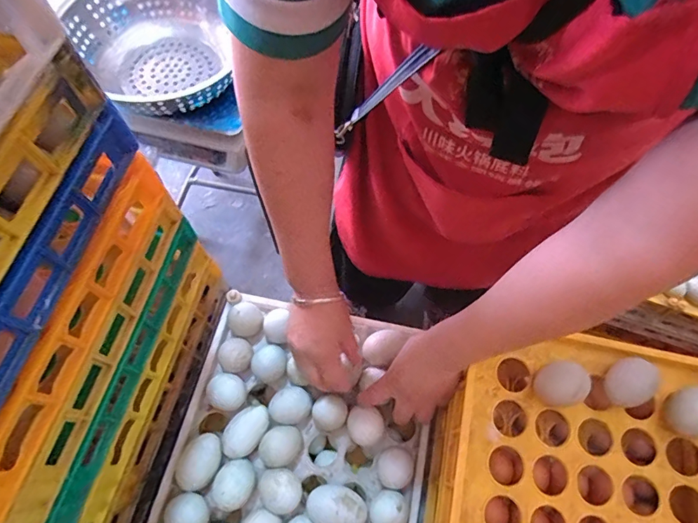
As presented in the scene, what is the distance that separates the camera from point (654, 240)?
26.0cm

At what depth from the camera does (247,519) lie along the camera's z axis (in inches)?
19.11

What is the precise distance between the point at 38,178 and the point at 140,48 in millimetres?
637

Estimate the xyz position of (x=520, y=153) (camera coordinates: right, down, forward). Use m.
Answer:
(0.139, -0.088, 0.338)

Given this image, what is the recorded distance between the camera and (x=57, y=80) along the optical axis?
289 mm

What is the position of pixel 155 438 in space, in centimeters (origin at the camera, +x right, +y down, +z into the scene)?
(-23.9, 22.1, 55.3)

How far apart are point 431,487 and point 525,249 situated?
13.32 inches

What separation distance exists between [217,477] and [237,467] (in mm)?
22

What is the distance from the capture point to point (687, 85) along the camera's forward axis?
201mm

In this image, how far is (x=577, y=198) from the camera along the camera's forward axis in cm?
45.4

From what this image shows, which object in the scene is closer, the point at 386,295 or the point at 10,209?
the point at 10,209

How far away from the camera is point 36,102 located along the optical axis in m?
0.28

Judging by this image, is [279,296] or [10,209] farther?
[279,296]

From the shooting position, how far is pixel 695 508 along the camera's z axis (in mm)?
418

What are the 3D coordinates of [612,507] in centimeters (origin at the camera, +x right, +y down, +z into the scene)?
(26.3, 24.5, 41.0)

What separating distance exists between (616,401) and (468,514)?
0.19 m

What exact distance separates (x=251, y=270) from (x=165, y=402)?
62.8 centimetres

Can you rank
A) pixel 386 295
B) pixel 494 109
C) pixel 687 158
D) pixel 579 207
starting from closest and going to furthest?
pixel 687 158
pixel 494 109
pixel 579 207
pixel 386 295

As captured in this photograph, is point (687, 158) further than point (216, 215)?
No

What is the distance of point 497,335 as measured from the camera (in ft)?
1.22

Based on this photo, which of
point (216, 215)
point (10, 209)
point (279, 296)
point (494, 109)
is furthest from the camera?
point (216, 215)

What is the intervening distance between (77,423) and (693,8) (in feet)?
1.68

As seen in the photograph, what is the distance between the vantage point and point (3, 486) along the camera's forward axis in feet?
1.06
